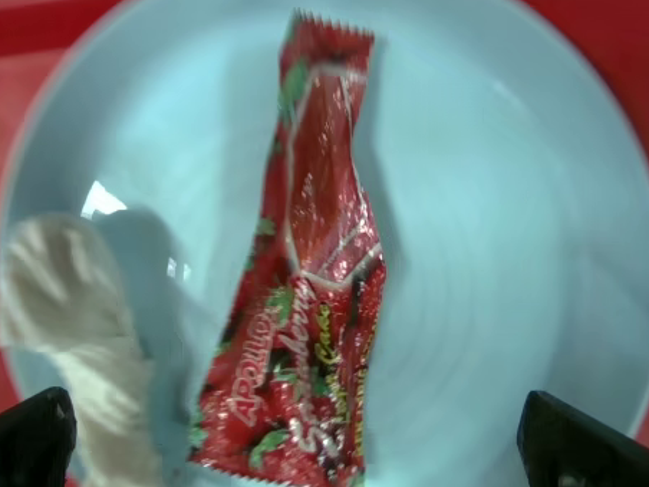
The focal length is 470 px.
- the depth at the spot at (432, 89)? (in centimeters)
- 12.5 centimeters
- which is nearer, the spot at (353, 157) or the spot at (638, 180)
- the spot at (638, 180)
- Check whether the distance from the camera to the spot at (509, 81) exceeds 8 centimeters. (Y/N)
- Y
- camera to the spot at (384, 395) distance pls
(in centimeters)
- 14.8 centimeters
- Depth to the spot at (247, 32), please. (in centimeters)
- 12.3 centimeters
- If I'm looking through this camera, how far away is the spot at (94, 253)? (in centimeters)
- 13.1 centimeters
